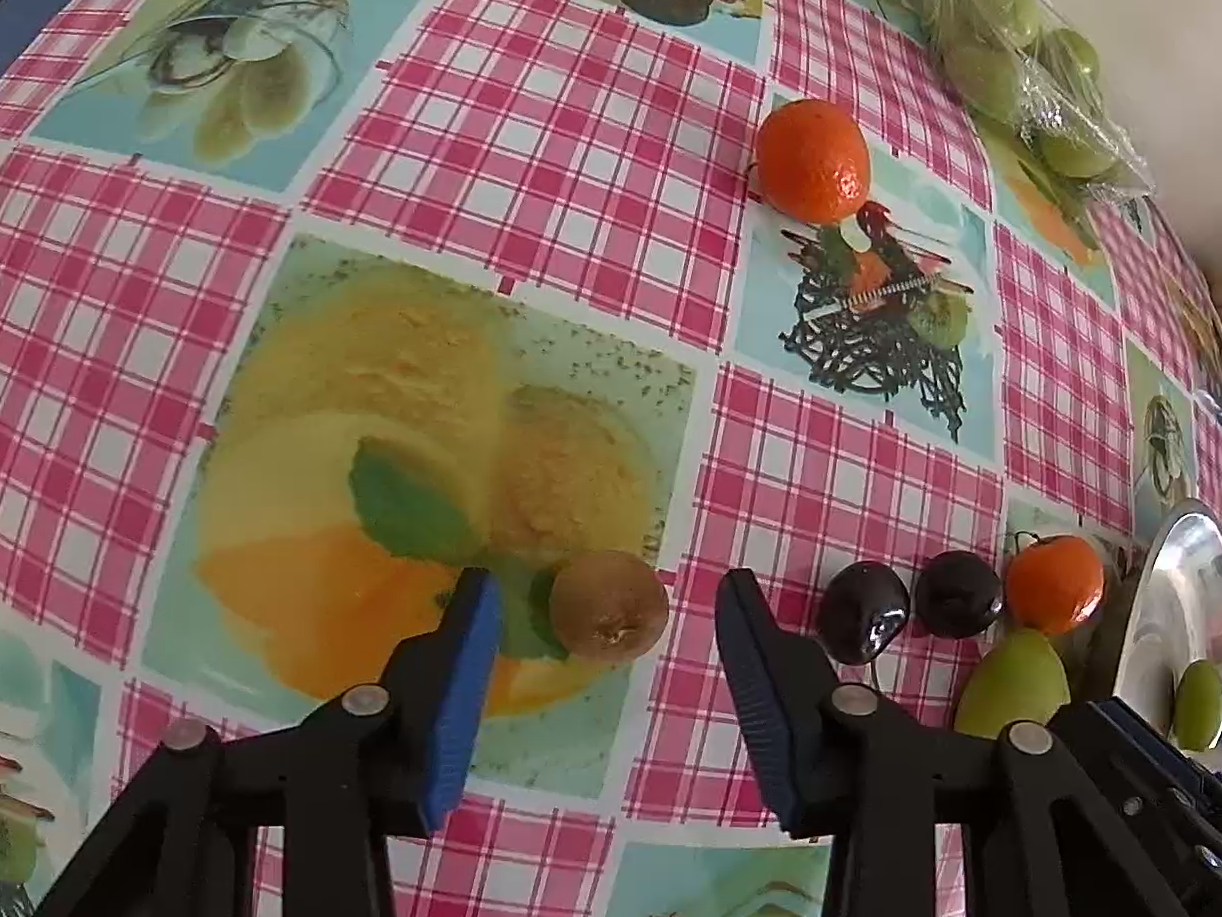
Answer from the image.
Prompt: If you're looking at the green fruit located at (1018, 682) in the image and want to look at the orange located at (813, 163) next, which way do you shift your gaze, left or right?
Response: left

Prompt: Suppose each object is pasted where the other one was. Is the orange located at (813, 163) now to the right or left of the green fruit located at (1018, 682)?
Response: right

